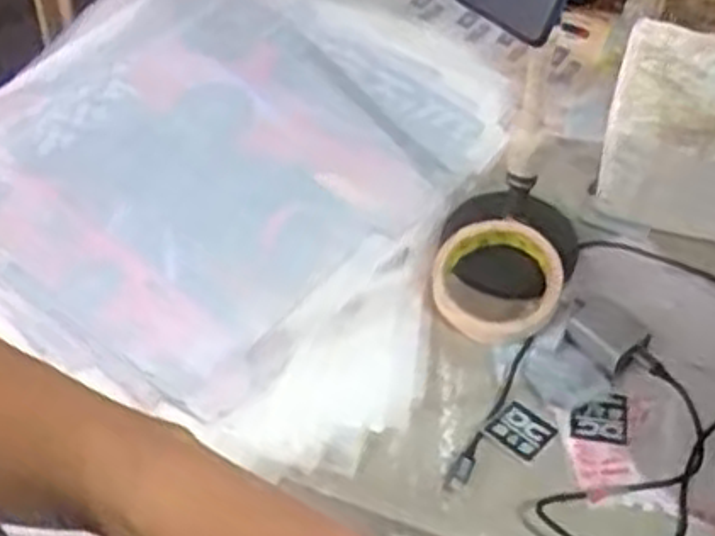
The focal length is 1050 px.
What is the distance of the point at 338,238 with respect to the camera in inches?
32.09

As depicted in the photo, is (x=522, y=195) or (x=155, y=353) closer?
(x=155, y=353)

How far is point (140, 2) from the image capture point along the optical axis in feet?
3.44

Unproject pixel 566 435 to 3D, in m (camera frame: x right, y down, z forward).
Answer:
(0.145, 0.116, 0.725)

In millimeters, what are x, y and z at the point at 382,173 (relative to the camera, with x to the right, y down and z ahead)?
(22, -80, 891)

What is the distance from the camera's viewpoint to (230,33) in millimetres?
1009

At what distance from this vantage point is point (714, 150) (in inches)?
31.63

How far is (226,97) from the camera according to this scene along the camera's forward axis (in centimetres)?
95.0

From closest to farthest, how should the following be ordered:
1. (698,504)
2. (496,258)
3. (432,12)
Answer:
(698,504) < (496,258) < (432,12)

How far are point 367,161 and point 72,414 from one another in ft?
1.70

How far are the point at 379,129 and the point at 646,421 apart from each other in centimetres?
35.6

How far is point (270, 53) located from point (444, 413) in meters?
0.42

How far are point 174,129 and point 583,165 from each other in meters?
0.37

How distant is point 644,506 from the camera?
2.260 feet

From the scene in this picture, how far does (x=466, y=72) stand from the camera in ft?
3.27

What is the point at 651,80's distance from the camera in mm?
832

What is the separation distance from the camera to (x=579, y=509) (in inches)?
27.04

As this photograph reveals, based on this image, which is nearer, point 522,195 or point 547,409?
point 547,409

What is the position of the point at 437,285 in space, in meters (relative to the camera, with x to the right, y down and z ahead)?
(0.061, 0.014, 0.806)

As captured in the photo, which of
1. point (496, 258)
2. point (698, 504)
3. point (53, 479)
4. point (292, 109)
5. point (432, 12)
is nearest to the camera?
point (53, 479)

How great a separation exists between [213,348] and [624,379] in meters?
0.29

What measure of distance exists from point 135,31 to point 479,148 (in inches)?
13.95

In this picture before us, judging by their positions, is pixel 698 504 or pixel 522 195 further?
pixel 522 195
